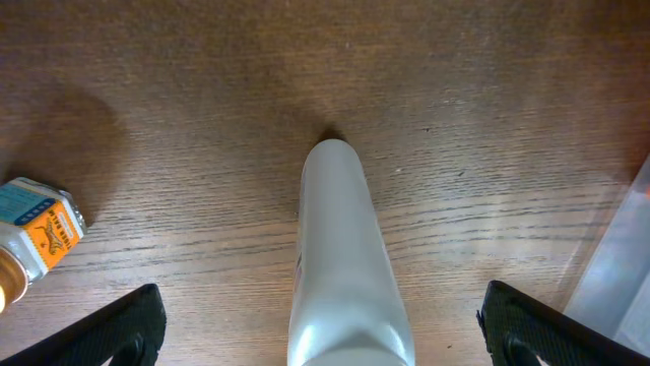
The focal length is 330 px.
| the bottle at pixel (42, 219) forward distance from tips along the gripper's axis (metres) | 0.051 |
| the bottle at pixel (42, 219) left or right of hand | left |
